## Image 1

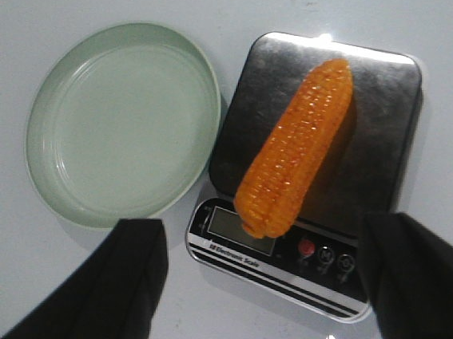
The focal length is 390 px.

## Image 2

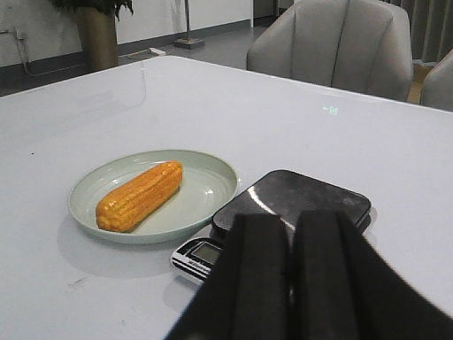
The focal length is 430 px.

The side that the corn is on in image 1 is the right.
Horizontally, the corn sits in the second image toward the left.
